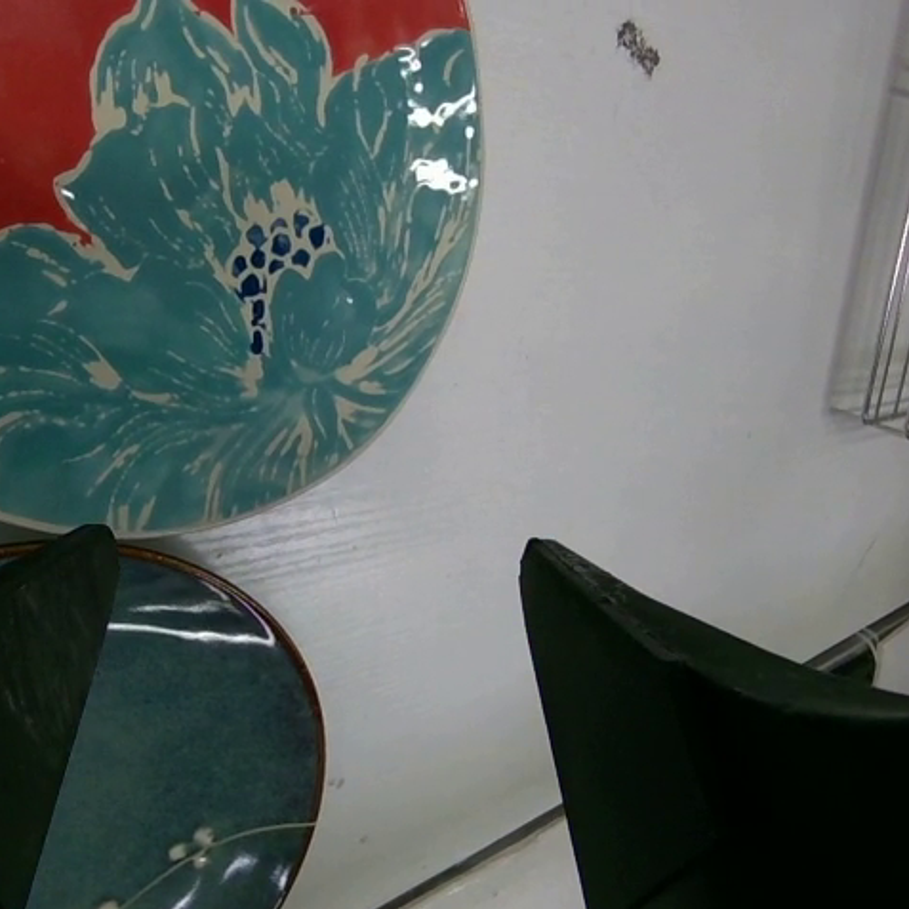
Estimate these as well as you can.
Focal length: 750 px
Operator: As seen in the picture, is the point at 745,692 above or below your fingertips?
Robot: below
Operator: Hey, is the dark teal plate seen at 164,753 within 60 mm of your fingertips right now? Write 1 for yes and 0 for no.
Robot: 0
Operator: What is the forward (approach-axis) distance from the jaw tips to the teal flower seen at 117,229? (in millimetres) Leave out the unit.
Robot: 99
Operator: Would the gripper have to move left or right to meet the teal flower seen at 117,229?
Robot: left
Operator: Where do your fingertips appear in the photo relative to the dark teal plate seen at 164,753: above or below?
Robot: above
